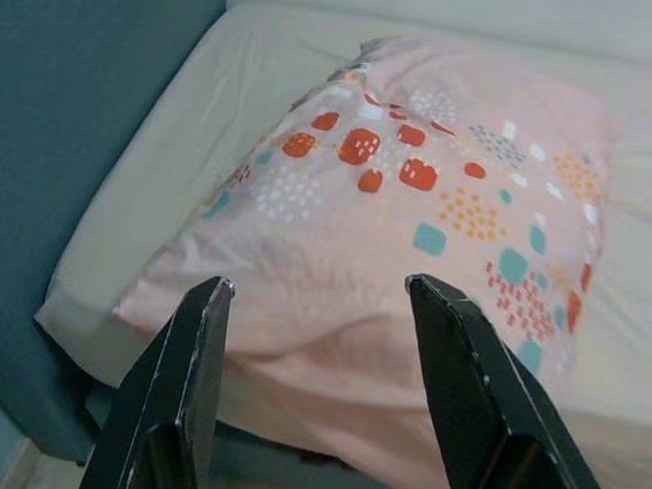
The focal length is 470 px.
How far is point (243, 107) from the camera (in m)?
0.750
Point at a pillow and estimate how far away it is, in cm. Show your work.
Location: (449, 163)
Opposite edges: (257, 145), (572, 344)
Span in the image = sqrt((572 - 257)^2 + (344 - 145)^2) = 373 px
Actual span: about 32.9 cm
Distance = focal length * actual span / span in the image = 470 * 32.9 / 373 = 41.5 cm
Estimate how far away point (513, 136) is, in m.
0.505
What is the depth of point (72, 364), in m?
0.604
